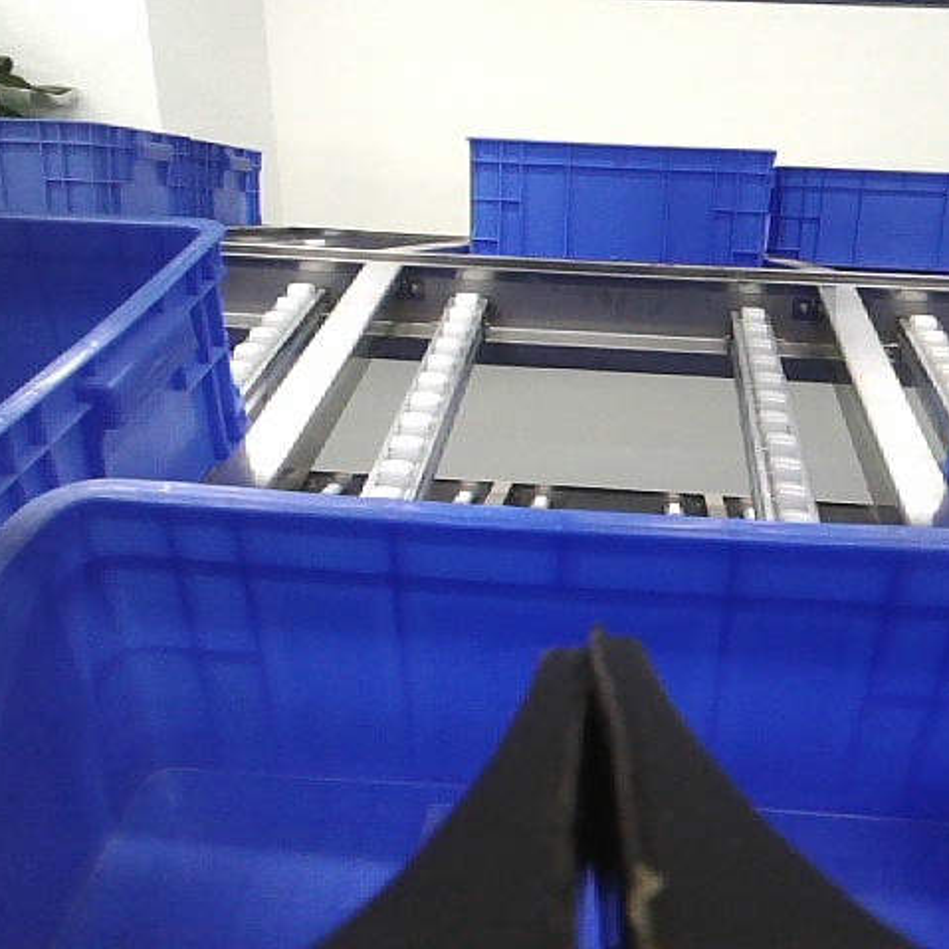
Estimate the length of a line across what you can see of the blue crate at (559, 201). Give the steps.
Real span ≈ 40.0 cm
Edges: (472, 196), (767, 209)
Span in the image = √((767 − 472)² + (209 − 196)²) = 295 px
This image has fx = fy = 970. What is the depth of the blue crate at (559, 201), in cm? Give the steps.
Depth = focal length × real span / span in the image = 970 × 40.0 / 295 = 131.5 cm
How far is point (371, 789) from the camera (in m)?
0.464
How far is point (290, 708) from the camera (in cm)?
44.5
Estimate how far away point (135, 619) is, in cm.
42.3
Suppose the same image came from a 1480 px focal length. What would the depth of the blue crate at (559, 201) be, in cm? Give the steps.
Depth = focal length × real span / span in the image = 1480 × 40.0 / 295 = 200.7 cm
